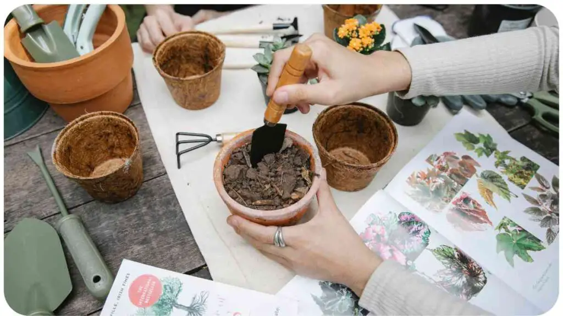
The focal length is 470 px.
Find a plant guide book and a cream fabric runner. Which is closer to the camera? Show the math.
Plant guide book: at (462, 225), depth ≈ 54.3 cm
Cream fabric runner: at (246, 117), depth ≈ 64.1 cm
Comparison: 54.3 < 64.1
Closer: plant guide book
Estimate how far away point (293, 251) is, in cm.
47.7
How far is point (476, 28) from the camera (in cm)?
73.3
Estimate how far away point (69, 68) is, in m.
0.532
